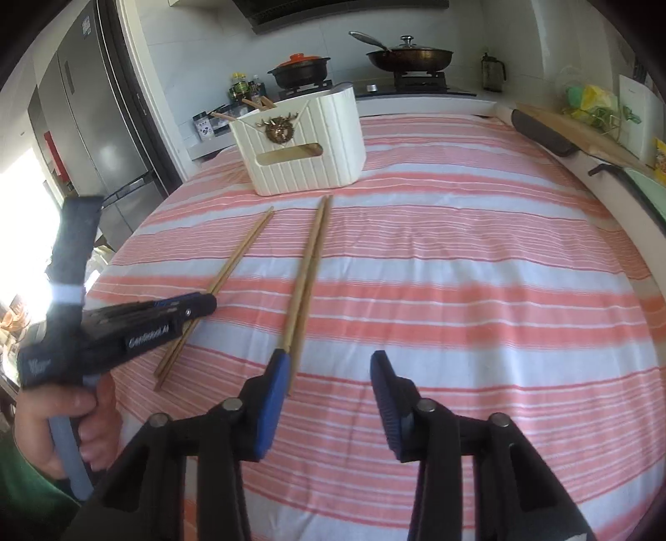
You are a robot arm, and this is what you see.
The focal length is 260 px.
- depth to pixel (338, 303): 19.3 cm
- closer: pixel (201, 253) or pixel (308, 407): Pixel (308, 407)
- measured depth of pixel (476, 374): 13.1 cm
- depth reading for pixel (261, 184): 34.3 cm
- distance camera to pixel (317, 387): 15.1 cm
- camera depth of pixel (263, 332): 18.9 cm
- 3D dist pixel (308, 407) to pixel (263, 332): 7.1 cm
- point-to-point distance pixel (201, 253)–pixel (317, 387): 23.2 cm
